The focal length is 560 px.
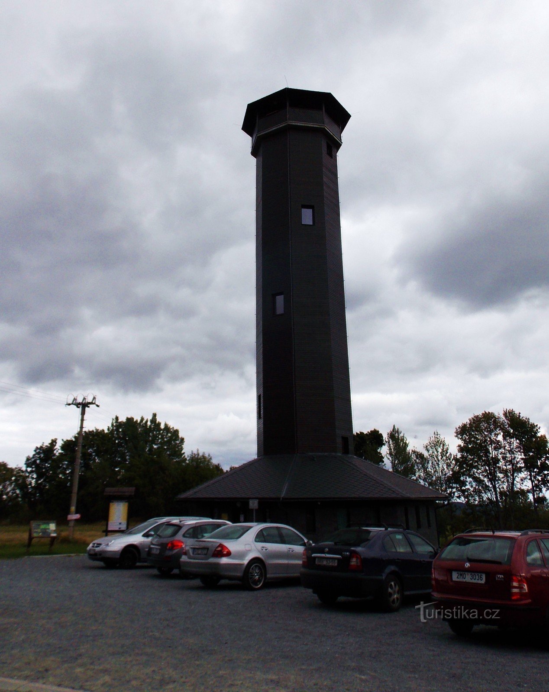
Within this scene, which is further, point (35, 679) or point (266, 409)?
point (266, 409)

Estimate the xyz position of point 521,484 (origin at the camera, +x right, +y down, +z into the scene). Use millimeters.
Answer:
(23334, 13132, 52688)

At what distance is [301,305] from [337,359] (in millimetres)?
3255

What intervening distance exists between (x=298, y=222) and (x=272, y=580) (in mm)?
20663

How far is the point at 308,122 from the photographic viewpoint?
31.5 m

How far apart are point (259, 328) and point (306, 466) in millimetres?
8105

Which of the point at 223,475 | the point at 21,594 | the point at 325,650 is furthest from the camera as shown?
the point at 223,475

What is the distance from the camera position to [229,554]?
39.2 feet

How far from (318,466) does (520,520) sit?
36893mm

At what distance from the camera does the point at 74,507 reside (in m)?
28.9

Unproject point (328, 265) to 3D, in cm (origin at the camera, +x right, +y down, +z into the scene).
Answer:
(286, -423, 2930)

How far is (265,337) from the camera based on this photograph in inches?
1129

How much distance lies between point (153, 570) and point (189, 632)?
32.7ft

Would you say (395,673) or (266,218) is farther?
(266,218)

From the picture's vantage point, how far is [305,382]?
89.0 ft

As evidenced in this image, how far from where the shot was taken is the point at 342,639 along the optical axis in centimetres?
716

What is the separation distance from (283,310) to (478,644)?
2218 cm

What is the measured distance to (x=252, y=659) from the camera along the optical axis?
5996 millimetres

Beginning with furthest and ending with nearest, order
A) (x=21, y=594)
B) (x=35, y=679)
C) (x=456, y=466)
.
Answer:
(x=456, y=466)
(x=21, y=594)
(x=35, y=679)

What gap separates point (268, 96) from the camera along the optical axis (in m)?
32.0

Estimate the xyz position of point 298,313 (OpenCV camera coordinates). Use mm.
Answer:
(1188, -1624, 28031)

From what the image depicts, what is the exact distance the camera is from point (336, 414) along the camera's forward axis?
89.6 ft

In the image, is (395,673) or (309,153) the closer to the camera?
(395,673)
